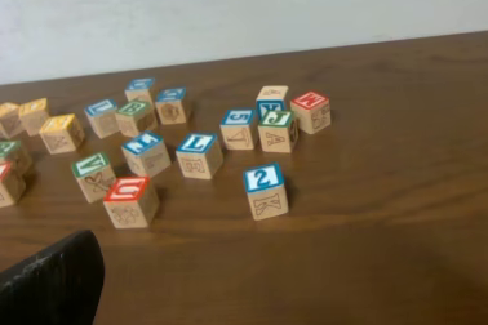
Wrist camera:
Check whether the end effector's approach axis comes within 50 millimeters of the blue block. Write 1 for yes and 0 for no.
0
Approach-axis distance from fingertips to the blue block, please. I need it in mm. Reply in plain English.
203 millimeters.
